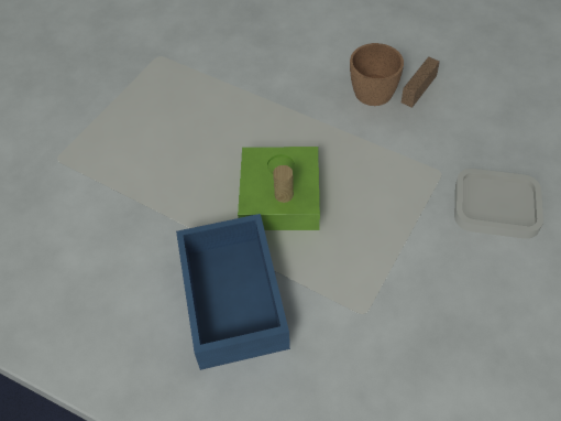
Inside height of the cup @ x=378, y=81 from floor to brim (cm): 5
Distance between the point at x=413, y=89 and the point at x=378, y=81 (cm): 5
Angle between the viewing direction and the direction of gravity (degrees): 34
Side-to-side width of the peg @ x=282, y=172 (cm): 2
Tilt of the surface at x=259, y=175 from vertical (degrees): 90
